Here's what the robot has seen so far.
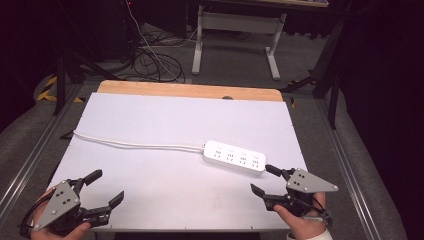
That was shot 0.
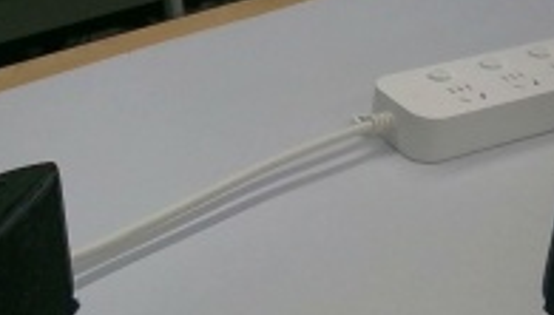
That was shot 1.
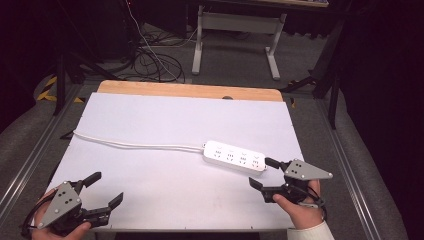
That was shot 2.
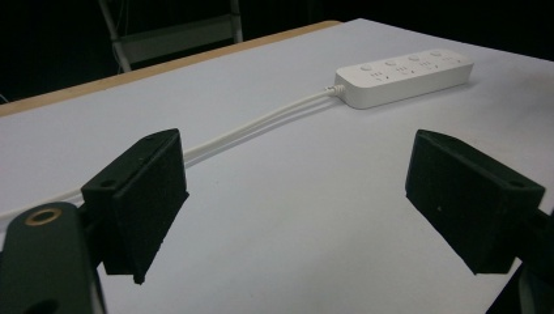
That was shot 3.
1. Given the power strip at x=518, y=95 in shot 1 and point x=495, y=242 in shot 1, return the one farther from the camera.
The power strip at x=518, y=95 in shot 1.
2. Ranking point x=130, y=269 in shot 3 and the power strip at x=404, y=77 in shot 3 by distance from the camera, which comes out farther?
The power strip at x=404, y=77 in shot 3.
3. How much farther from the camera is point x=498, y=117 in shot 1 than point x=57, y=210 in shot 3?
13in.
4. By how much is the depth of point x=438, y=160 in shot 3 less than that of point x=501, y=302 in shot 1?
8in.
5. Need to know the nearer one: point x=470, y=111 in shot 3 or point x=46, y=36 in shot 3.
Point x=470, y=111 in shot 3.
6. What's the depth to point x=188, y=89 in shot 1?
~19in.
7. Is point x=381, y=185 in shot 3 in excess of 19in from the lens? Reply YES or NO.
NO.
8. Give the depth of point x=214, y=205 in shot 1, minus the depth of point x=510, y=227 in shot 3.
11in.
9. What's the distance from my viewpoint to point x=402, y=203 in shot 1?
~14in.
